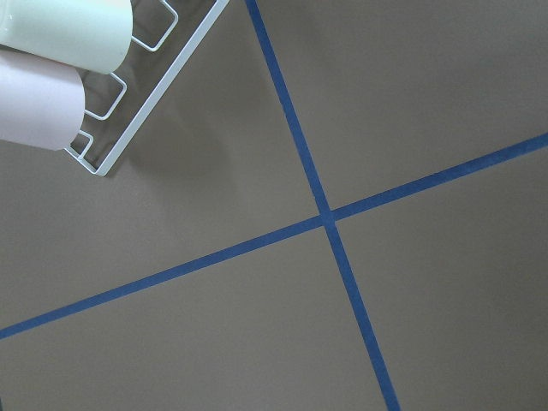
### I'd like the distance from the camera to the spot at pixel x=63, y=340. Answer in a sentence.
Relative to the camera, the spot at pixel x=63, y=340 sits at a depth of 16.2 in.

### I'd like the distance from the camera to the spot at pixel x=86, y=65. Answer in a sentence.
Relative to the camera, the spot at pixel x=86, y=65 sits at a depth of 12.5 in.

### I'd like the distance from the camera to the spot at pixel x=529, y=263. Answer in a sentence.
Relative to the camera, the spot at pixel x=529, y=263 sits at a depth of 12.0 in.

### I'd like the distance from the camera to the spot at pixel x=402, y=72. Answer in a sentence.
Relative to the camera, the spot at pixel x=402, y=72 sits at a depth of 13.5 in.

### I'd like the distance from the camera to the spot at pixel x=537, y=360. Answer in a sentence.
Relative to the camera, the spot at pixel x=537, y=360 sits at a depth of 11.8 in.

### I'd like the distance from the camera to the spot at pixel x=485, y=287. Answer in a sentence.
Relative to the camera, the spot at pixel x=485, y=287 sits at a depth of 12.3 in.

